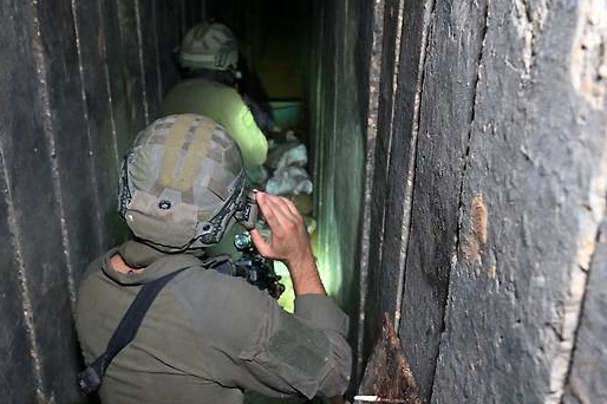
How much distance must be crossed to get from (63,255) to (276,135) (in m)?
4.98

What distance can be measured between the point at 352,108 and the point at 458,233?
1546 mm

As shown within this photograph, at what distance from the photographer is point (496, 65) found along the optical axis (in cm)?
106

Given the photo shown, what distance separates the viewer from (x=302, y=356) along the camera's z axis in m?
1.73

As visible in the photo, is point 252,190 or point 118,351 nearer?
point 118,351

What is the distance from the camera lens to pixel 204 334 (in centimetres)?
166

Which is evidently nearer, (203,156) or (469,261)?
(469,261)

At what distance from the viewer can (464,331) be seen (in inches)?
47.6

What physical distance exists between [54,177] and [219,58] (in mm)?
2091

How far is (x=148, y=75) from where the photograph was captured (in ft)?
12.2

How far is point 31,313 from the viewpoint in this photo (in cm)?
216

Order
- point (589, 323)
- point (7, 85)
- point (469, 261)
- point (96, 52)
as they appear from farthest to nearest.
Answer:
1. point (96, 52)
2. point (7, 85)
3. point (469, 261)
4. point (589, 323)

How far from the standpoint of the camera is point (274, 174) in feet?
19.9

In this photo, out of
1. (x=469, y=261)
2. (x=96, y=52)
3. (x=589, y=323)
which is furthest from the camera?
(x=96, y=52)

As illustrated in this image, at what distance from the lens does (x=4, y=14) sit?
1.90m

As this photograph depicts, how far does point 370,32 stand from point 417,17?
62cm

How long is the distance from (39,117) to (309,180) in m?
4.00

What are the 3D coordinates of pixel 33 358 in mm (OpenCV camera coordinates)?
(-1117, 648, 2216)

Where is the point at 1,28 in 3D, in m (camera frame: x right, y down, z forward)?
(-1.07, -0.61, 1.88)

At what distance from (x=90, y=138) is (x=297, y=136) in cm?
502

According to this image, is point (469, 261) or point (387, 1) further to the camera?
point (387, 1)

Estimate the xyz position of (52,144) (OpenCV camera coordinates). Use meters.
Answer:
(-1.08, -0.25, 2.30)

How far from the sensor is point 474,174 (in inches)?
46.0
